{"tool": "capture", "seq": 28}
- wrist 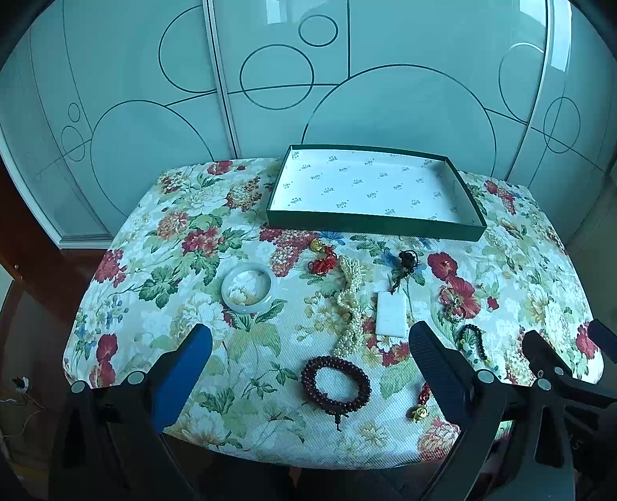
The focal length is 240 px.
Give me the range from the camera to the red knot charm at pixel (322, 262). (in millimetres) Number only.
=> 296
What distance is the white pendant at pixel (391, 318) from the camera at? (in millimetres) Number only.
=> 252
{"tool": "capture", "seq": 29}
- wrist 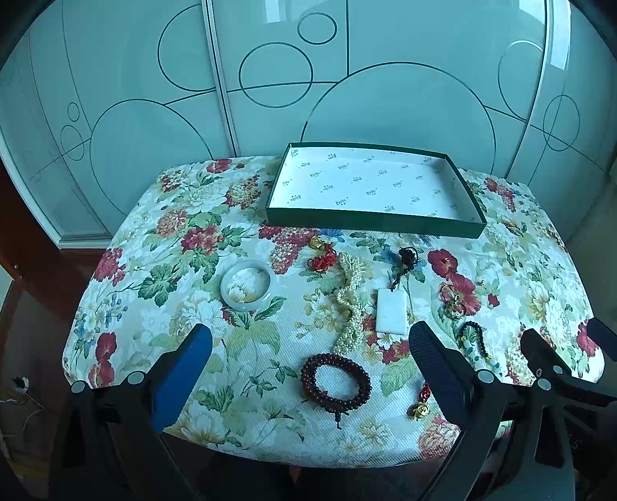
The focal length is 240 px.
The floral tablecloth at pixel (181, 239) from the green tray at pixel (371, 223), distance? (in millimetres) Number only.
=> 290
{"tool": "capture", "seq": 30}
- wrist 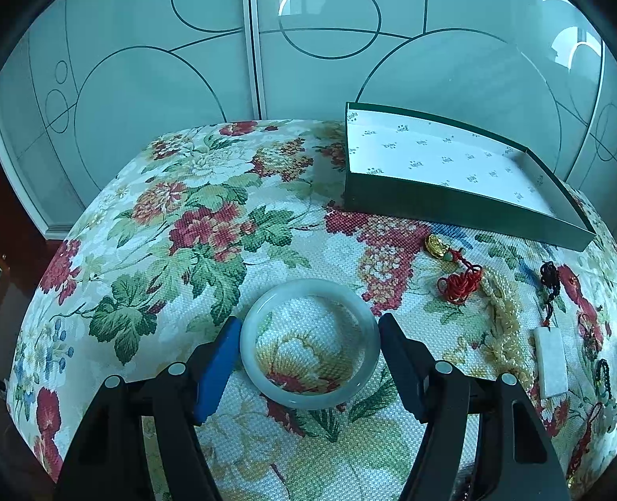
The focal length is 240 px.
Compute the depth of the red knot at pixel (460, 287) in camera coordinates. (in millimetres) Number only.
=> 128
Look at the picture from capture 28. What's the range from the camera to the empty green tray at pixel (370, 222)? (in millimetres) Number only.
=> 321
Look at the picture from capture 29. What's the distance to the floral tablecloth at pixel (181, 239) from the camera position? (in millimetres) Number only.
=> 350
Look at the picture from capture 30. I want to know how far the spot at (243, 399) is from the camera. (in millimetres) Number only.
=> 102
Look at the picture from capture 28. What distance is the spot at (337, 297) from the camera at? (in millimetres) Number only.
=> 278
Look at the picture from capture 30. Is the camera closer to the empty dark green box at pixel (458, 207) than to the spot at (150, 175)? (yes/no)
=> Yes
